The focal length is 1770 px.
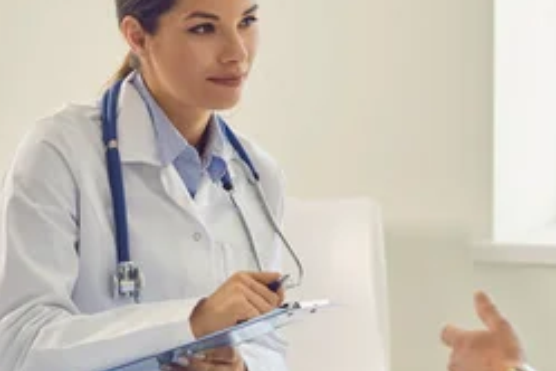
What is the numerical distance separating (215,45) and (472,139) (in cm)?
102

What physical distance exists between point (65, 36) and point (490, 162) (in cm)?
97

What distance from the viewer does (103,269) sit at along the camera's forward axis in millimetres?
2422

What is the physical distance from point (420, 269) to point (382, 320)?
27cm

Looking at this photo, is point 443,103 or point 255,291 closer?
point 255,291

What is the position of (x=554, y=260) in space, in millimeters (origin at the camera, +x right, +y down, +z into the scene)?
(535, 145, 3399)

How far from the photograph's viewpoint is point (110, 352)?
221cm

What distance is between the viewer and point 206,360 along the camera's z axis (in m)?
2.36

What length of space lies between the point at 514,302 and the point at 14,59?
3.96ft

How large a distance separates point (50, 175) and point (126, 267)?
0.16 metres

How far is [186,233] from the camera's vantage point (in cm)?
249

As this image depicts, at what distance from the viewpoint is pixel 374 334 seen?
10.7 feet

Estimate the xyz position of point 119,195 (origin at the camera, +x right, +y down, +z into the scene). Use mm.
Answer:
(-214, 13, 2422)

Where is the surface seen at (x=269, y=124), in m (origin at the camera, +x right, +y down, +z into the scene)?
(-0.02, -0.13, 3.64)

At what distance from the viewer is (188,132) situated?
102 inches

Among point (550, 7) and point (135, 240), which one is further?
point (550, 7)

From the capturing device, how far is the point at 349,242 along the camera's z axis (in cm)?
332

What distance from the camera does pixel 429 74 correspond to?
350cm

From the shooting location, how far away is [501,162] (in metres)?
3.47

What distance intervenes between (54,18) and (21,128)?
248 mm

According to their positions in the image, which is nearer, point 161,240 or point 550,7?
point 161,240
